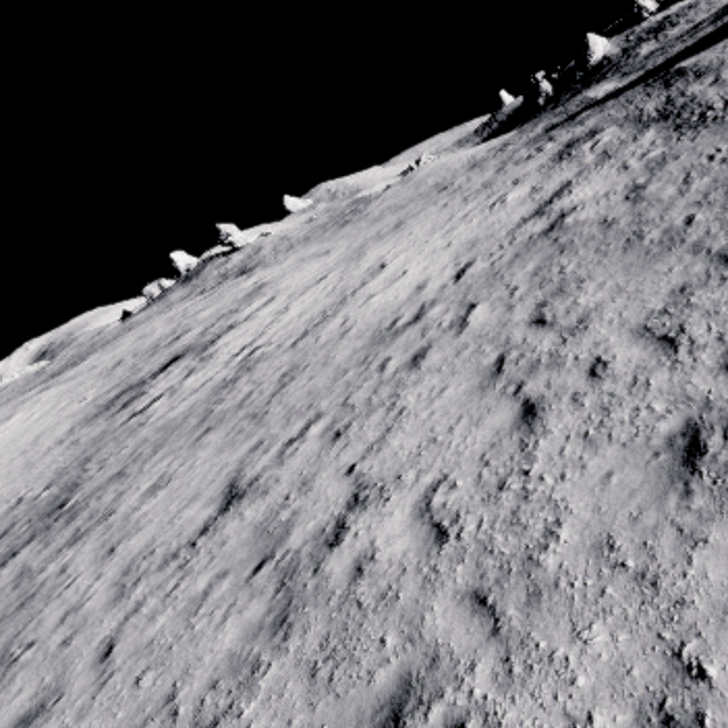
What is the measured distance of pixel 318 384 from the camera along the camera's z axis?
1453 cm

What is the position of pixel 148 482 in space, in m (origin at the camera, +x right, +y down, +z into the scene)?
(-4.44, 2.48, 14.83)

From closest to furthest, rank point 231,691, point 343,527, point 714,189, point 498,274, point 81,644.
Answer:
1. point 231,691
2. point 343,527
3. point 81,644
4. point 714,189
5. point 498,274

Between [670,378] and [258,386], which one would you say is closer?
[670,378]

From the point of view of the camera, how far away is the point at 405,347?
13.7m

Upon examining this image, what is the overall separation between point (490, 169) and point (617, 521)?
939 inches

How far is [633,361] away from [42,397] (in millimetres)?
23488

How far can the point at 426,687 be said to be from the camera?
625cm

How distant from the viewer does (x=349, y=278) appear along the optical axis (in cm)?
2166

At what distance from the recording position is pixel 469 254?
55.7 ft

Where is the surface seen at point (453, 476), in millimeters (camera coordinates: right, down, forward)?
(1248, 1500, 8893)

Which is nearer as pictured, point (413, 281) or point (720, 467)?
point (720, 467)

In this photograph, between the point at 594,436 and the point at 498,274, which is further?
the point at 498,274

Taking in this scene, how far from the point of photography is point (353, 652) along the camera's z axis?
23.5 feet

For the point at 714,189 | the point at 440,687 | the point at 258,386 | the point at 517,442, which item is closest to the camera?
the point at 440,687

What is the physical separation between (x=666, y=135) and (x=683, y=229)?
7001 millimetres

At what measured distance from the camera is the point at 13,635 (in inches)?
468

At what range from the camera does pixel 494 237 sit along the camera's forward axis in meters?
17.1

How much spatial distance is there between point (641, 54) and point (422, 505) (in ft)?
168

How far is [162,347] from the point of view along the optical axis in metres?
26.6

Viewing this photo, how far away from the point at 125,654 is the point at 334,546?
3.23m

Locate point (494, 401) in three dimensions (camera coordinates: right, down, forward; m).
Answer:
(2.04, 0.56, 9.95)

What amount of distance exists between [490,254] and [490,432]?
7.82m
